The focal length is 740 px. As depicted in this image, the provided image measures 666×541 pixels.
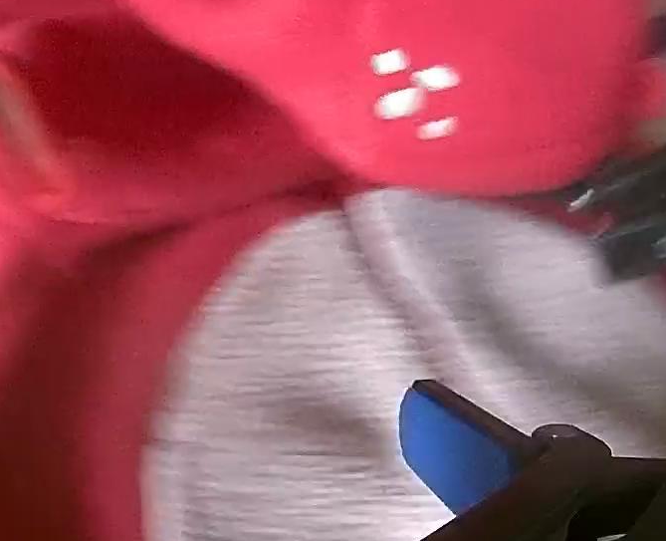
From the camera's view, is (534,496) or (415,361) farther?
(415,361)

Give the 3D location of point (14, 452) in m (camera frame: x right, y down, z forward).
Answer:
(-0.088, 0.053, 0.197)

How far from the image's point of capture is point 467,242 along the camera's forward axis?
30.2 cm

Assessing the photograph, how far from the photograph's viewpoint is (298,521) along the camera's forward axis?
0.210m

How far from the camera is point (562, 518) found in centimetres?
8.5

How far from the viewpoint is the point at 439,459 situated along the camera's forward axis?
0.130 meters

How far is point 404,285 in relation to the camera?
11.22 inches

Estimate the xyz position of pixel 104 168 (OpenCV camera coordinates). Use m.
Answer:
(-0.074, -0.033, 0.237)

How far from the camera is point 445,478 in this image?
5.03 inches

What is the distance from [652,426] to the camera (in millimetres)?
248

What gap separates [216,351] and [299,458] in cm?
4.6

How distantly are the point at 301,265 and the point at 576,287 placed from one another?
0.110 metres

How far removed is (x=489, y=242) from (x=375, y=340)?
69mm

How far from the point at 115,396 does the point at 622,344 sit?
183 mm

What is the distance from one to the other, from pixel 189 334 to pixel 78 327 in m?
0.037

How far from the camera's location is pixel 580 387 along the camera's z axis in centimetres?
25.7

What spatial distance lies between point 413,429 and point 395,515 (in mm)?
87

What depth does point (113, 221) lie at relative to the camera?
0.249 m

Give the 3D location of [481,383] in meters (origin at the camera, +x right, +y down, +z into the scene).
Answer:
(0.052, 0.039, 0.258)
